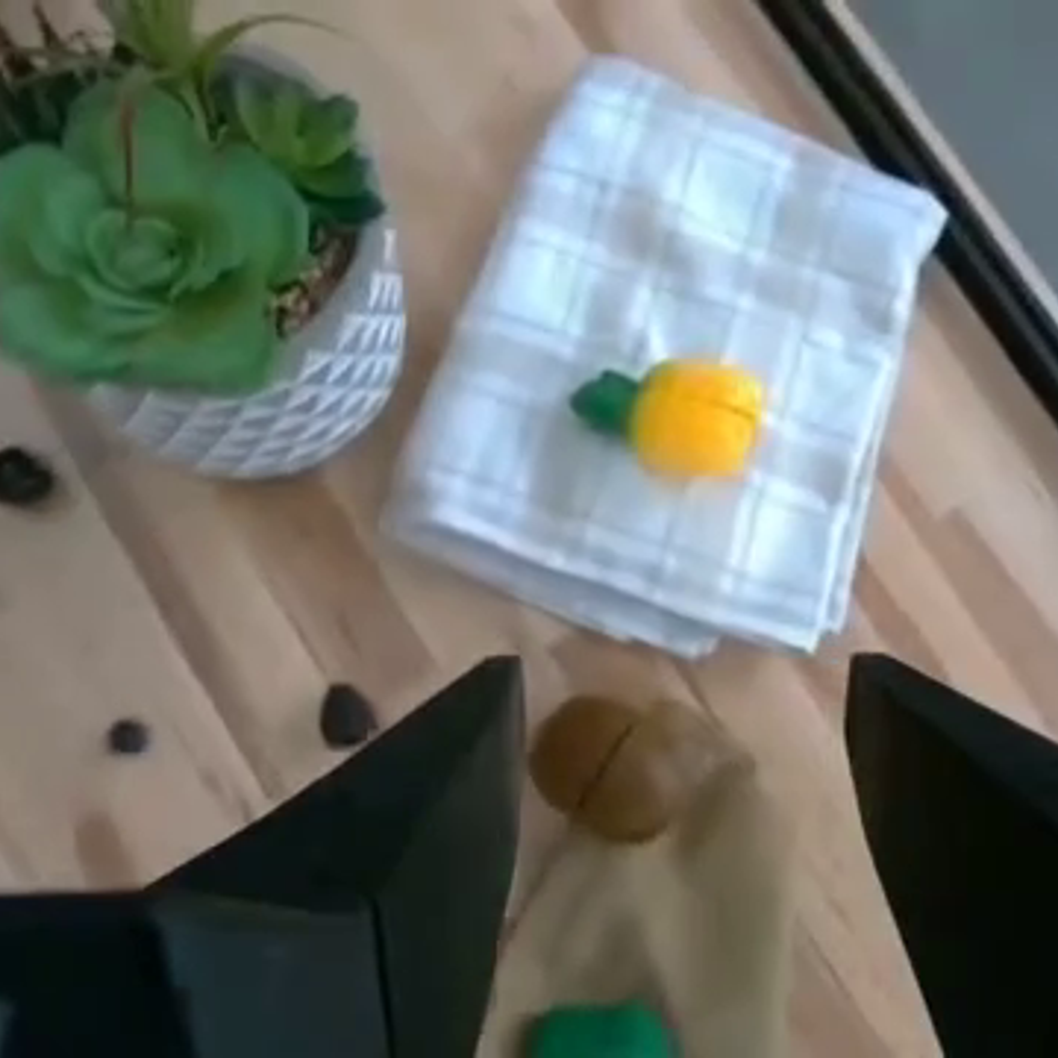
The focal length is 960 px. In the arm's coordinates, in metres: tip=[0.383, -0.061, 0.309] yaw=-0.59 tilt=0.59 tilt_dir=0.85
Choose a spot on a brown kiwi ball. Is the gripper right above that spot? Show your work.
Brown kiwi ball: at (621, 768)
Spot straight below the gripper: (574, 731)
Offset right in the image ≈ 0.018 m
Offset up in the image ≈ -0.014 m
Image right, in the arm's axes = (cos(yaw), sin(yaw)) = (cos(-0.59), sin(-0.59)) = (0.831, -0.556)
Image up, in the arm's axes = (-sin(yaw), cos(yaw)) = (0.556, 0.831)
Move = offset right * image right + offset up * image up = 0.018 * (0.831, -0.556) + (-0.014) * (0.556, 0.831) = (0.007, -0.022) m
Target = tip + move = (0.383, -0.061) + (0.007, -0.022) = (0.390, -0.083) m
Length of the move = sqrt(0.007^2 + (-0.022)^2) = 0.023 m
Lined up (within 0.02 m)? 0.023 >= 0.02, so no
